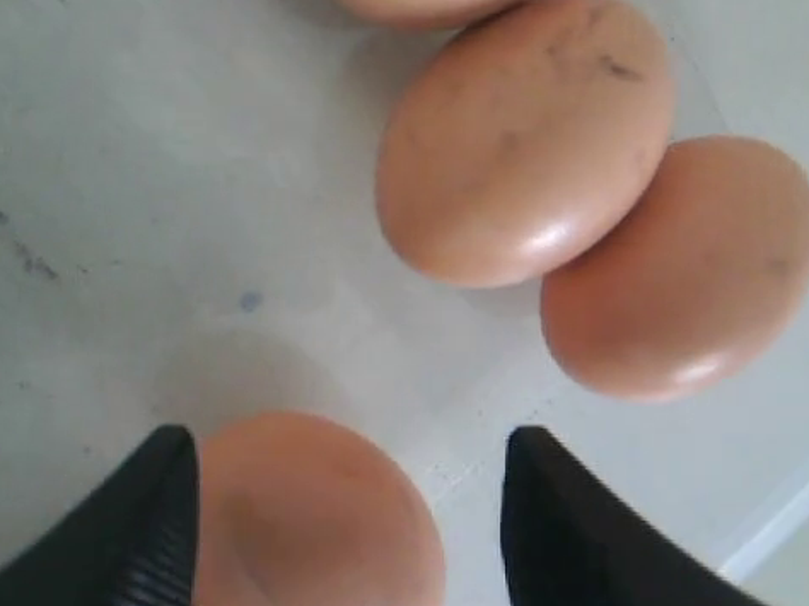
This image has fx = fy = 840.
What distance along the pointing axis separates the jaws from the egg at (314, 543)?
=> about 0.3 inches
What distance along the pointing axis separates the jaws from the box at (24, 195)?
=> about 1.8 inches
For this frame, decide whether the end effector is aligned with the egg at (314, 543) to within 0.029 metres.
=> yes
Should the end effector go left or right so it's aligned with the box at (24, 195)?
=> left
